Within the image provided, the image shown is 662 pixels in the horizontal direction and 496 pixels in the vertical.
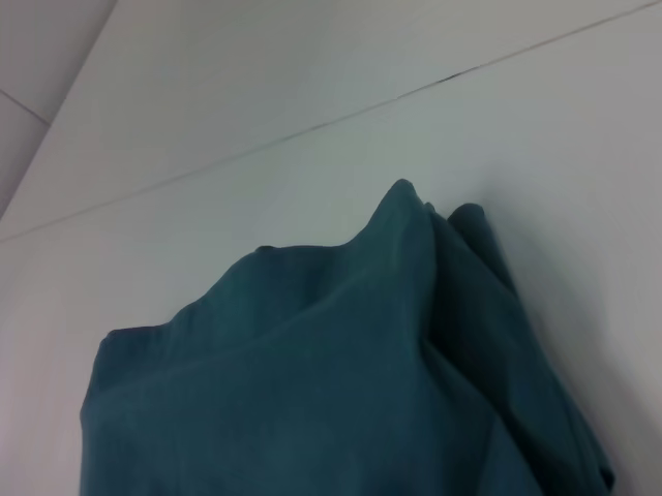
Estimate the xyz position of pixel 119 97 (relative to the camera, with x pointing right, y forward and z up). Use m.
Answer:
(-0.275, 0.799, 0.193)

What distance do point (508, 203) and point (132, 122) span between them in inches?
20.94

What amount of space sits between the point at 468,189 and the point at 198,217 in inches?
9.99

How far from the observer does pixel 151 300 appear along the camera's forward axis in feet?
1.614

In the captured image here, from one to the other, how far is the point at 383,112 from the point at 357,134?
0.023m

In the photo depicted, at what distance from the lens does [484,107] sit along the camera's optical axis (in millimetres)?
361

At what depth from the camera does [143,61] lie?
0.809 meters

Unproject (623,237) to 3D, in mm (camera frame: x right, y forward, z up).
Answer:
(121, 268, 6)

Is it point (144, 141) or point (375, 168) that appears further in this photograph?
point (144, 141)

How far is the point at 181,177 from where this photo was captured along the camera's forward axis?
570 mm

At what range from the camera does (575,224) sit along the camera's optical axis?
0.935 ft

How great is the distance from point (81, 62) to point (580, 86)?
2.932 ft

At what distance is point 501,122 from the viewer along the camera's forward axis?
347 millimetres

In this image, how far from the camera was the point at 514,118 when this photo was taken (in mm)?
343

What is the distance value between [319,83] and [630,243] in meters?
0.298

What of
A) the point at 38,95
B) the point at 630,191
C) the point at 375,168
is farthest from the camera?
the point at 38,95

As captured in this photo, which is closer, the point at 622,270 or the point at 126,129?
the point at 622,270

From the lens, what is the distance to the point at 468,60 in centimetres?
39.4

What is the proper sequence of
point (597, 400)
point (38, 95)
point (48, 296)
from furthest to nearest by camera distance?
point (38, 95) > point (48, 296) > point (597, 400)

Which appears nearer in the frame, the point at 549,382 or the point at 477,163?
the point at 549,382

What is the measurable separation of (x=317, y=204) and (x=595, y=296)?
0.664 ft

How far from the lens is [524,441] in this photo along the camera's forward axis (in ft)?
0.784

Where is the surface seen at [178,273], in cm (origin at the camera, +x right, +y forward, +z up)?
(-12.3, 48.6, -1.8)
